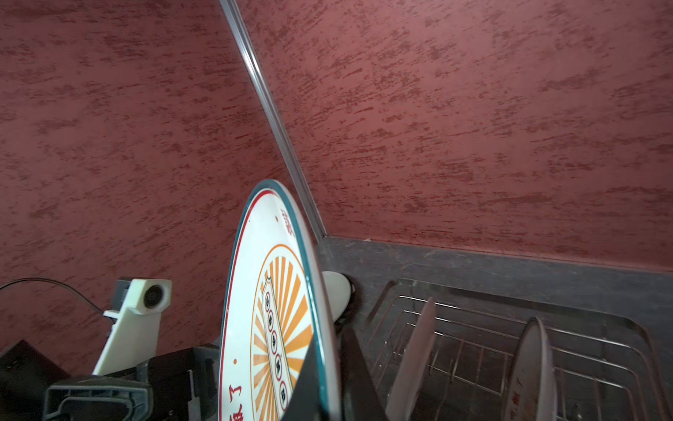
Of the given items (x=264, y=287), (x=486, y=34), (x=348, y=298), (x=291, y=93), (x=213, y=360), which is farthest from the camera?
(x=291, y=93)

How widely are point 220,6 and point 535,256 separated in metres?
1.062

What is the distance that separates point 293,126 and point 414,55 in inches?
18.03

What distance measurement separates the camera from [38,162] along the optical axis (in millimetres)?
478

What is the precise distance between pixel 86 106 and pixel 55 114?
54 millimetres

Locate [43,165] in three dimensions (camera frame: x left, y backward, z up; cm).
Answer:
(59.7, -48.2, 8.6)

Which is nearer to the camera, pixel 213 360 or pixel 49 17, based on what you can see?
pixel 213 360

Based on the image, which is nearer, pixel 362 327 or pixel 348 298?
pixel 362 327

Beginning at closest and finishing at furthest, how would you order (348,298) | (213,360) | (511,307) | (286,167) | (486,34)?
(213,360), (486,34), (511,307), (348,298), (286,167)

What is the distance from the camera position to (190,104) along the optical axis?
675mm

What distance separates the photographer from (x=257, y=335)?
0.602ft

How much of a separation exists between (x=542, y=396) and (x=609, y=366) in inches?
10.28

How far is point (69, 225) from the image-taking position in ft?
1.676

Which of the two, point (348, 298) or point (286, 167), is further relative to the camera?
point (286, 167)

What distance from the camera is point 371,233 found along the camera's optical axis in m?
0.854

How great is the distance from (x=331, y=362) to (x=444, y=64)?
55.5 centimetres

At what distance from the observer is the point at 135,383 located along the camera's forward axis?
0.171 metres

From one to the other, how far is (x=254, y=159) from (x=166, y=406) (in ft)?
2.227

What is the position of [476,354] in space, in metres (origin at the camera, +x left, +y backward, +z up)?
(-0.229, -0.417, -0.220)

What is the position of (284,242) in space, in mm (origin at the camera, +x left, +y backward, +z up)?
(31, -147, -18)

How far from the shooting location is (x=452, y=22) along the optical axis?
1.447 feet

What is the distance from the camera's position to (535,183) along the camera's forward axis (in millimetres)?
491

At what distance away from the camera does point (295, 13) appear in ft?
2.040
